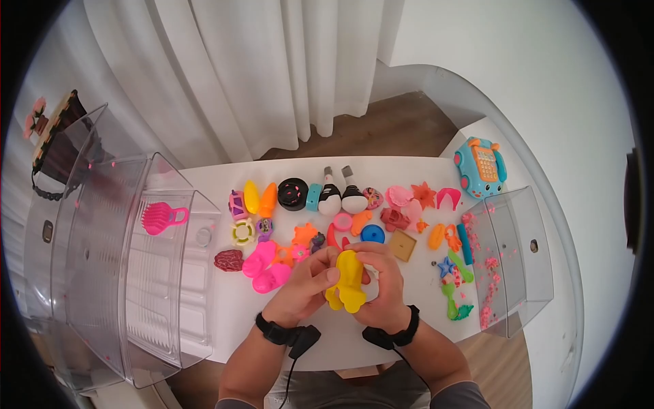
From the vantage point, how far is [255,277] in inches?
15.19

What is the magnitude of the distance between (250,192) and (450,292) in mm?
497

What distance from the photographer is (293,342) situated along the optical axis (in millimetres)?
291

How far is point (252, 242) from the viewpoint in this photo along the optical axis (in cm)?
40.7

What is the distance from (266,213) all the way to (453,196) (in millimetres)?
435

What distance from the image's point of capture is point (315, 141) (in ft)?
4.33

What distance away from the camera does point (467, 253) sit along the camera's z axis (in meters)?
0.40

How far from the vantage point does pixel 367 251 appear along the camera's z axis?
0.903 feet

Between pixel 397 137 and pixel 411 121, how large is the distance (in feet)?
0.68

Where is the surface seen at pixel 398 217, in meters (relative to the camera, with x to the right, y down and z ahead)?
(0.165, 0.034, 0.429)

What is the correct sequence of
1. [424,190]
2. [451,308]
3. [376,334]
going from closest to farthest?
[376,334] → [451,308] → [424,190]

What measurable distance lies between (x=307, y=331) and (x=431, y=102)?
5.883 feet

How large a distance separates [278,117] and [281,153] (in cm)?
42.0

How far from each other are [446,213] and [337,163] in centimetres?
29.4

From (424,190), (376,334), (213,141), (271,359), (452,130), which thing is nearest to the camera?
(271,359)

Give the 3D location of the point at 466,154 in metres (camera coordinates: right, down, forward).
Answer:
(0.379, -0.124, 0.443)

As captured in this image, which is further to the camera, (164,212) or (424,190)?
(424,190)

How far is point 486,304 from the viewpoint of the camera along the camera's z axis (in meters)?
0.34

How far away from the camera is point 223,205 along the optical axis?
43.4 centimetres

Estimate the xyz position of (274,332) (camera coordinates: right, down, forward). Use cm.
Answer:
(-7.5, 20.7, 28.0)

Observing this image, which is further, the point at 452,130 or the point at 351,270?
the point at 452,130

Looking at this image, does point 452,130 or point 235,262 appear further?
point 452,130

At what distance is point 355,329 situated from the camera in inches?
12.81
